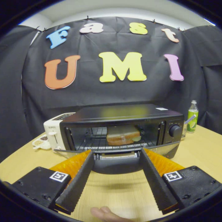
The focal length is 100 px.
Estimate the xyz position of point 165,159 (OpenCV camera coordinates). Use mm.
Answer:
(66, 69, 97)

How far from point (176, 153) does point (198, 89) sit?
93.7 centimetres

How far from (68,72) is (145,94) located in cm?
64.9

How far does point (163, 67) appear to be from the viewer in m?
0.725

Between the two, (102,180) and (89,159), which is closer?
(89,159)

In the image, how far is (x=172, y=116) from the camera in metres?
0.229

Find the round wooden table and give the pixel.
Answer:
[210, 148]

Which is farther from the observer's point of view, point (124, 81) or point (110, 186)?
point (124, 81)

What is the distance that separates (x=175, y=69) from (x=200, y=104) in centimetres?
49.4

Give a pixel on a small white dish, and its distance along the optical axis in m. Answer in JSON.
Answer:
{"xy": [41, 142], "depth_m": 0.397}

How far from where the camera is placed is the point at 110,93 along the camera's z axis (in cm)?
73.0

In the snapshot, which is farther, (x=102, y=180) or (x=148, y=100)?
(x=148, y=100)

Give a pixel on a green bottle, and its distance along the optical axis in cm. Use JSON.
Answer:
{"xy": [192, 117], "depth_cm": 37.5}

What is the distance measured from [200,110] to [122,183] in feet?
3.581

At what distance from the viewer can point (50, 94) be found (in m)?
0.716

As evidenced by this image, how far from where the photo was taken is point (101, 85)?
2.390 feet

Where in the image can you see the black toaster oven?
[122, 129]

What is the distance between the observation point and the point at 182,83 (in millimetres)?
741

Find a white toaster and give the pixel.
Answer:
(53, 131)

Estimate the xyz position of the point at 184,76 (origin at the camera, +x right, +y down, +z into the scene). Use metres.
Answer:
(0.706, -0.402, 0.738)

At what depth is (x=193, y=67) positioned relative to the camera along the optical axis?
0.723 meters

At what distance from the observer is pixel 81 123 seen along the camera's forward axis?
0.727 feet
